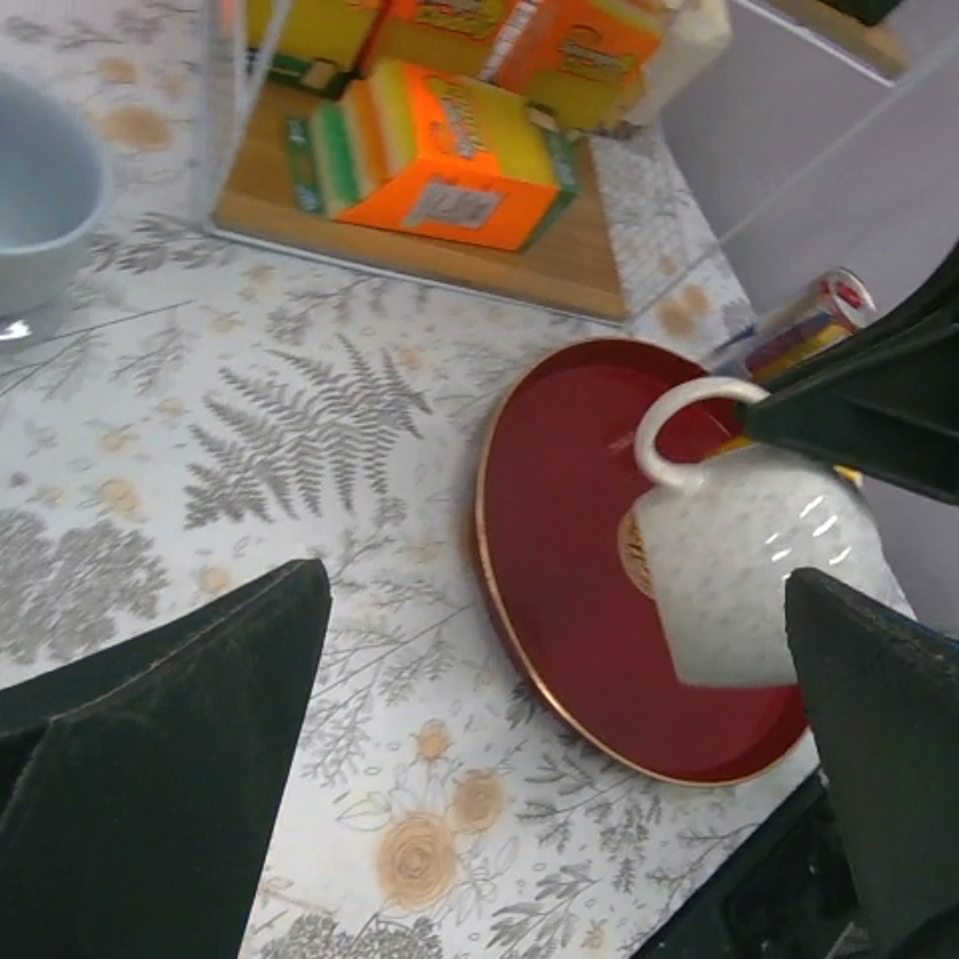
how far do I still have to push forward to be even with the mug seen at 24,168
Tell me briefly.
Approximately 22.0 centimetres.
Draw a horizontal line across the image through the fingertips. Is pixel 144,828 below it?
Yes.
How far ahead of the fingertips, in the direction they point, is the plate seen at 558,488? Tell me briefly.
About 23.7 centimetres.
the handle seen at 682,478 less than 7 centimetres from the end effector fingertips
No
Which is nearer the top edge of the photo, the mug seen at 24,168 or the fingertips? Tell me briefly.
The mug seen at 24,168 is nearer the top of the photo than the fingertips.
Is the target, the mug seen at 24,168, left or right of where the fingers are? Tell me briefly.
Left.
